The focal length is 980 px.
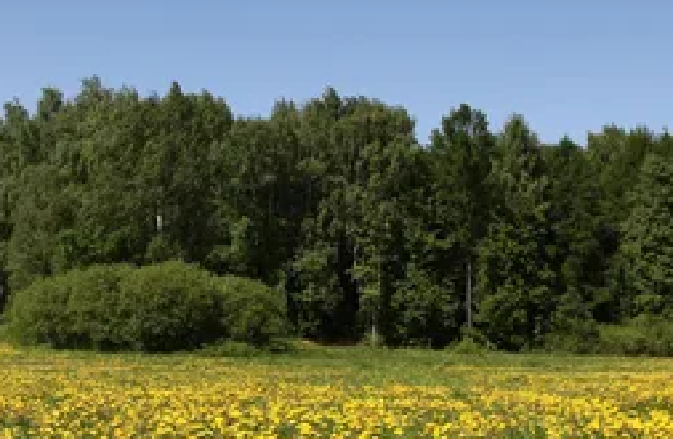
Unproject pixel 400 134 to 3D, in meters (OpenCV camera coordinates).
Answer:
(4.00, -5.45, 64.48)

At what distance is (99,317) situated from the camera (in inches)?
1703

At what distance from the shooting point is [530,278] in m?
60.9

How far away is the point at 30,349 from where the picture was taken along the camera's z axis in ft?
139

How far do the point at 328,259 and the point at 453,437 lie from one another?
5288 cm

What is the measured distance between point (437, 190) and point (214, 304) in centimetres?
2177

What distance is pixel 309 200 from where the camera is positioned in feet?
212

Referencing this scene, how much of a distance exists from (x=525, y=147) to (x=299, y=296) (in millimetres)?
17457

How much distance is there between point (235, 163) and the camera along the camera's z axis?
197 ft

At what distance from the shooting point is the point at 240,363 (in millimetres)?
34347

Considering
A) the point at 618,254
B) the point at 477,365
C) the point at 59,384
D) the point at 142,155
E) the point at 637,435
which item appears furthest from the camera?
the point at 618,254

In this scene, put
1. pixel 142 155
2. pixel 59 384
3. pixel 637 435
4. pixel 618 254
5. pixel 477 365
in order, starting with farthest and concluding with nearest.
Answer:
pixel 618 254 → pixel 142 155 → pixel 477 365 → pixel 59 384 → pixel 637 435

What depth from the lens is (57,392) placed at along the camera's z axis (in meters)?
16.4

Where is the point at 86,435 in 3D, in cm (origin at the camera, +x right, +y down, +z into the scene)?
(-258, 223, 989)

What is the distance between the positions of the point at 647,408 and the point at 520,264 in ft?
157

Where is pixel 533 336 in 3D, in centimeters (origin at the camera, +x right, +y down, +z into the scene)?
(1161, 703, 5996)

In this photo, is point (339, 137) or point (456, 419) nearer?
point (456, 419)

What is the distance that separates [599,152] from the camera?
75.8 metres

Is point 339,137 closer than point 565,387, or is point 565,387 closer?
point 565,387

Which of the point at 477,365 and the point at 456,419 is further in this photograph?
the point at 477,365

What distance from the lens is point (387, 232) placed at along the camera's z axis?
61.2m

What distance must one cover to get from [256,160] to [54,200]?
43.0ft

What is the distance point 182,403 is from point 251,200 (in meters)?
49.3
